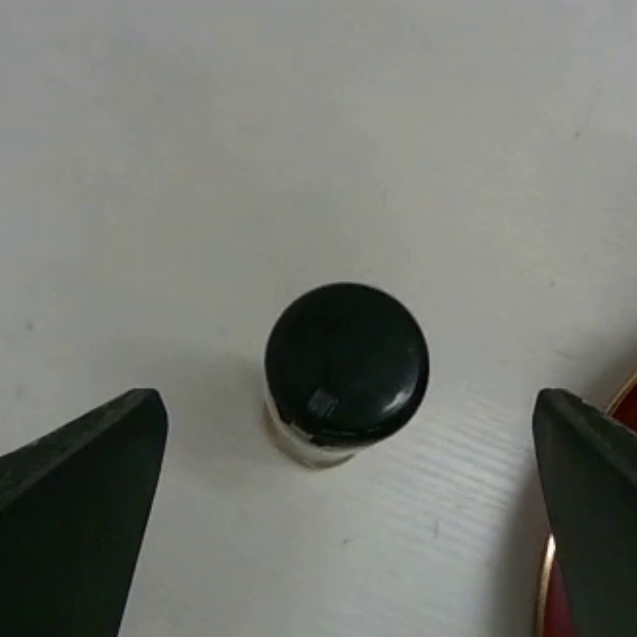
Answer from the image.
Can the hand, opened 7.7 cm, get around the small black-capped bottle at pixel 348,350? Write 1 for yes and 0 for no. 1
